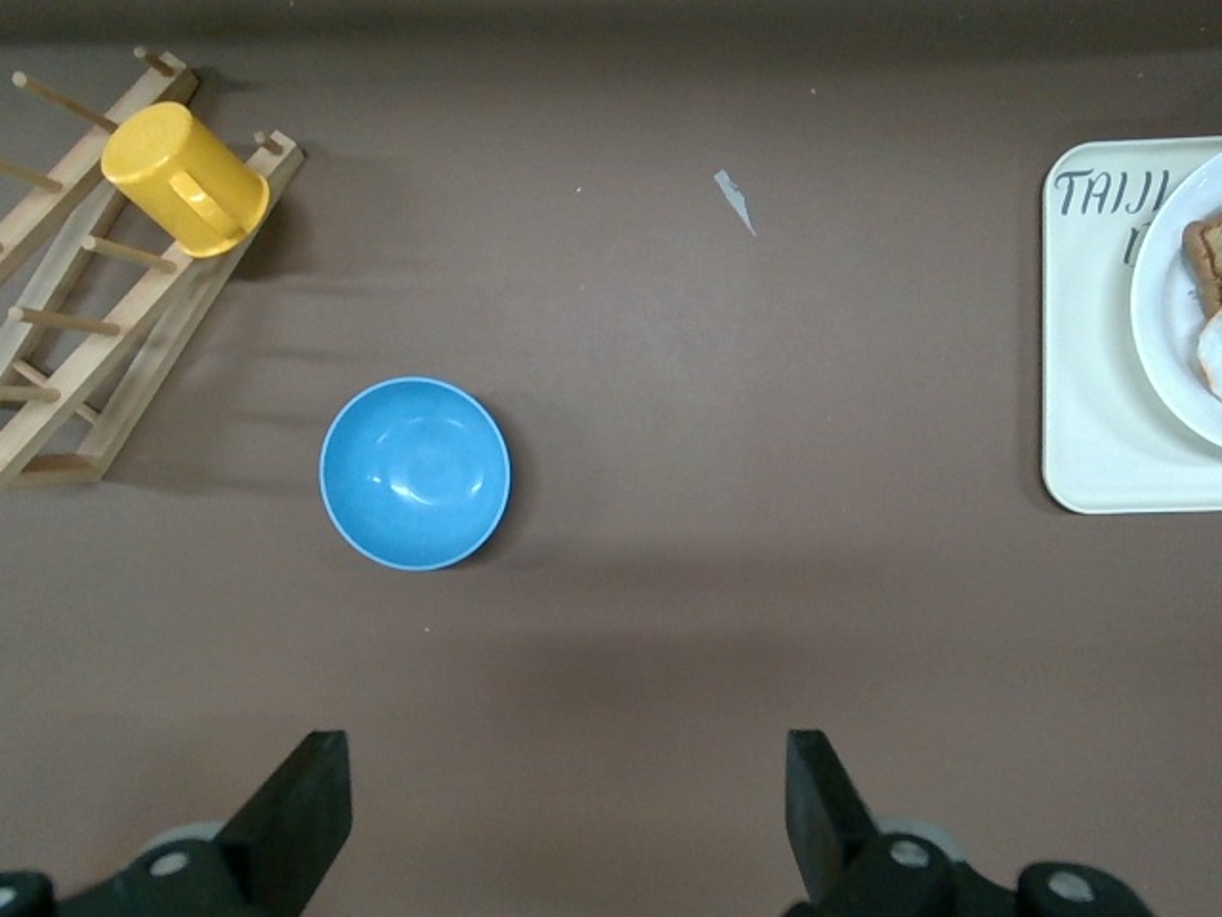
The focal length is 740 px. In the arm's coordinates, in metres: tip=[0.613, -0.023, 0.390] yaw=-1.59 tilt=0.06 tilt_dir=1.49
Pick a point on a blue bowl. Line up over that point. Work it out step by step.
Blue bowl: pixel (413, 467)
Where the gripper would land: (635, 505)
Offset right in the image ≈ -0.167 m
Offset up in the image ≈ 0.031 m
Image right, in the arm's axes = (cos(yaw), sin(yaw)) = (cos(-1.59), sin(-1.59)) = (-0.019, -1.000)
Image up, in the arm's axes = (-sin(yaw), cos(yaw)) = (1.000, -0.019)
Move = offset right × image right + offset up × image up = -0.167 × (-0.019, -1.000) + 0.031 × (1.000, -0.019) = (0.034, 0.166) m
New position = tip + move = (0.613, -0.023) + (0.034, 0.166) = (0.647, 0.143) m
Distance to move = √(0.034² + 0.166²) = 0.169 m
Lined up before the move (within 0.02 m)? 0.169 ≥ 0.02, so no
